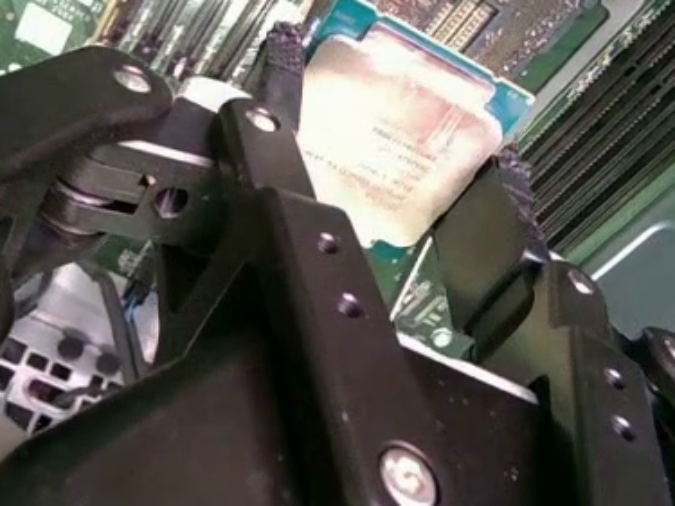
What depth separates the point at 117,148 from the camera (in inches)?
3.78

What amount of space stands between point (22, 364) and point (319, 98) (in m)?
0.205

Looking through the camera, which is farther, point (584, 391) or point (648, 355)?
point (648, 355)

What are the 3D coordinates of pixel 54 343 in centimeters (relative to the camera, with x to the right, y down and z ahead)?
(-11.7, 3.7, 29.8)

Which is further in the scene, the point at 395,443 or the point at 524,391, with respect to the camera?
the point at 524,391

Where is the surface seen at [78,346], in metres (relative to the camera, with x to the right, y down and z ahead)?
(-0.109, 0.039, 0.303)

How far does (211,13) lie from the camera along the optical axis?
189 millimetres

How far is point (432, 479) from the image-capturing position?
6.5 centimetres

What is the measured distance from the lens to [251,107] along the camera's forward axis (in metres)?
0.110

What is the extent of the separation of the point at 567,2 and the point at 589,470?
0.143 m

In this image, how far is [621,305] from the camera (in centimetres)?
22.7

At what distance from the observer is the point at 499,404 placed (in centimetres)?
9.1

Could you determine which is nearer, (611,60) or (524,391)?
(524,391)

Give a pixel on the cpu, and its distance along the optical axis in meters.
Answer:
(384, 171), 0.149 meters

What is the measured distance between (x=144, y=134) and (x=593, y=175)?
0.162 meters

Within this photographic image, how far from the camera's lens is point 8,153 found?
0.255 ft

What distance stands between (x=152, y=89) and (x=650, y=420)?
0.081 metres

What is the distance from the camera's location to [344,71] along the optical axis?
134 millimetres
